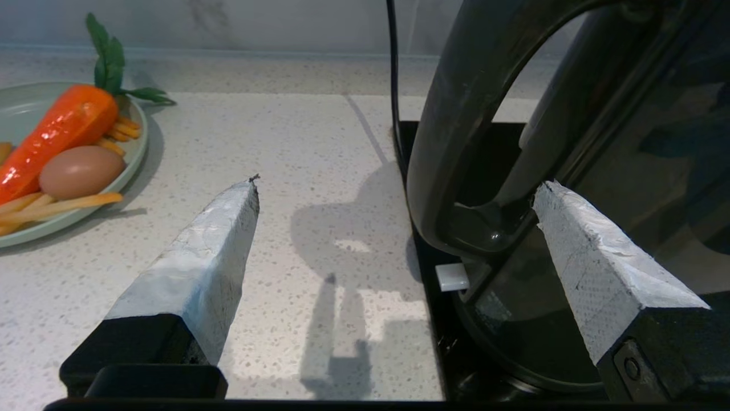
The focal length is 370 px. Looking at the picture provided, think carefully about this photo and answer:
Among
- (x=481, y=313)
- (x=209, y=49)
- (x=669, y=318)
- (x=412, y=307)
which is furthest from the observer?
(x=209, y=49)

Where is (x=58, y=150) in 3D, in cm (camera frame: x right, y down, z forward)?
(-26.2, -5.0, 30.9)

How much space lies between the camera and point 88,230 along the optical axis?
0.302 metres

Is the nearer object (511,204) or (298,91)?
(511,204)

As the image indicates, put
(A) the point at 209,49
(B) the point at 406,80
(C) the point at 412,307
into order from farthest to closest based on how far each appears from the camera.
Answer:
1. (B) the point at 406,80
2. (A) the point at 209,49
3. (C) the point at 412,307

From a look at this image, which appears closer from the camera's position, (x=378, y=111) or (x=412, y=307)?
(x=412, y=307)

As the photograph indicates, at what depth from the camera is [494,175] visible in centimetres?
40.5

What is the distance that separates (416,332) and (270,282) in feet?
0.394

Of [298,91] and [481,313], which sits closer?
[481,313]

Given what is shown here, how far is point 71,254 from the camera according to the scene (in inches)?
11.31

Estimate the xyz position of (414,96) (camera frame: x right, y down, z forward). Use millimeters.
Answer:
(63, -145, 473)

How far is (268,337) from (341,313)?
0.056 m

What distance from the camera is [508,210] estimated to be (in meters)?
0.190

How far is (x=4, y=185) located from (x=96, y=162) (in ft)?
0.227

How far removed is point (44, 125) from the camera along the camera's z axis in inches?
12.29

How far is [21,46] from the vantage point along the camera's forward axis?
0.364m

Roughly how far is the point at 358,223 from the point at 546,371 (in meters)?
0.185

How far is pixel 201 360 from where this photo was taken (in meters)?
0.078

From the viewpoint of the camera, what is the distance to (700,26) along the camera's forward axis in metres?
0.105

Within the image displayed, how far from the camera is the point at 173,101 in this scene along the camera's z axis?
16.18 inches

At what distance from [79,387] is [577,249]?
0.112 m

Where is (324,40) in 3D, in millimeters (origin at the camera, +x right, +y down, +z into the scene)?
(-48, -194, 421)
